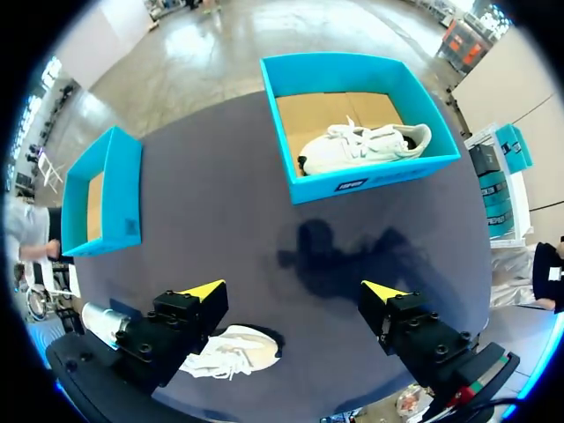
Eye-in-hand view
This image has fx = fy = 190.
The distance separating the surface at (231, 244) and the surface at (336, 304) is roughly 25.5 cm.
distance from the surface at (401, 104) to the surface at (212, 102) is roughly 150.4 cm
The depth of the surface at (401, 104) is 38.9 cm.
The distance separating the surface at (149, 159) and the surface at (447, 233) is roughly 86.0 cm.
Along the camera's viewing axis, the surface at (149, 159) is 39.4 cm out.
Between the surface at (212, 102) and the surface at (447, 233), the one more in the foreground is the surface at (447, 233).
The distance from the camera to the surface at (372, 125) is 40.8 cm.
